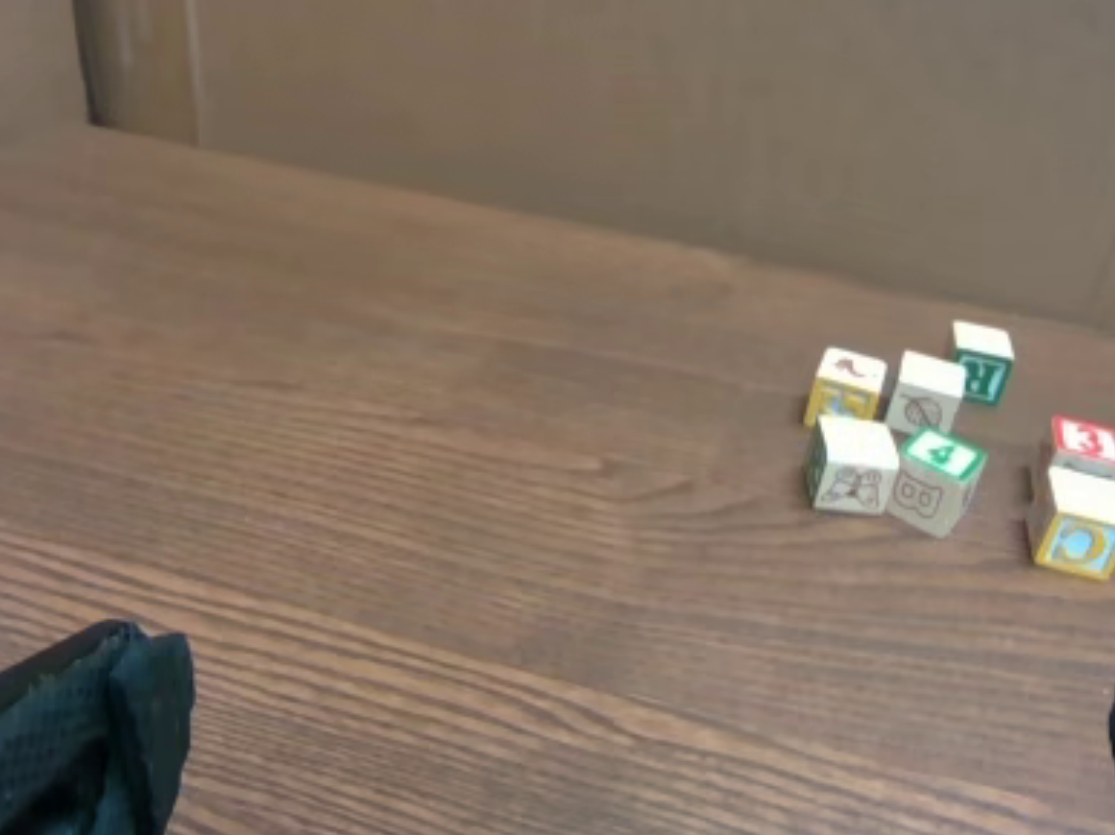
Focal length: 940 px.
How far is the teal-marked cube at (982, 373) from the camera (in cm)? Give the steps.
Real span ≈ 3.9 cm
Edges: (982, 326), (982, 401)
Span in the image = 401 - 326 = 75 px
Depth = focal length × real span / span in the image = 940 × 3.9 / 75 = 48.9 cm
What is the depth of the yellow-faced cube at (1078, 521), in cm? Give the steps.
Real span ≈ 3.9 cm
Edges: (1067, 570), (1089, 477)
Span in the image = √((1089 - 1067)² + (570 - 477)²) = 96 px
Depth = focal length × real span / span in the image = 940 × 3.9 / 96 = 38.2 cm
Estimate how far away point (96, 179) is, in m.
0.615
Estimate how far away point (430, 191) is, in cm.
70.3
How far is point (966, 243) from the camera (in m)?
0.606
